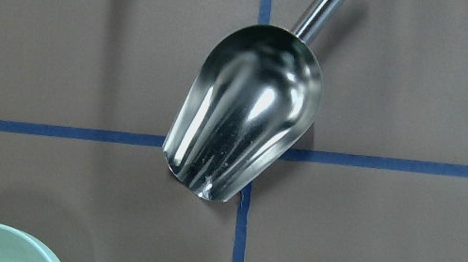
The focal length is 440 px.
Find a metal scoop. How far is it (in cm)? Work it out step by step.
Location: (252, 100)
Edge pixels: (221, 41), (320, 93)
Size in the image = √((320 - 221)² + (93 - 41)²) = 112 px
Real size ≈ 8.8 cm
Distance from the camera = focal length × real size / size in the image = 440 × 8.8 / 112 = 34.6 cm
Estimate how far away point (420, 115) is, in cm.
36.9
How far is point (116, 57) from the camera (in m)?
0.388
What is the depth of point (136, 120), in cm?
38.3
